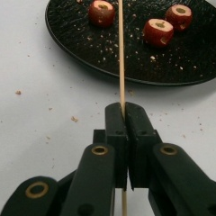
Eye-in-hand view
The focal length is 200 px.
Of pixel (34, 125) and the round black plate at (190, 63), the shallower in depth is pixel (34, 125).
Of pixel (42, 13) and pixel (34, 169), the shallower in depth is pixel (34, 169).
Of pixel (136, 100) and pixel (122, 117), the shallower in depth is pixel (122, 117).
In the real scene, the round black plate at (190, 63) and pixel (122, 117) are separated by 132 millimeters, point to point.
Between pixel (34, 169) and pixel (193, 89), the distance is 157 millimeters.
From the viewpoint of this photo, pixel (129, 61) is 186 millimeters away.
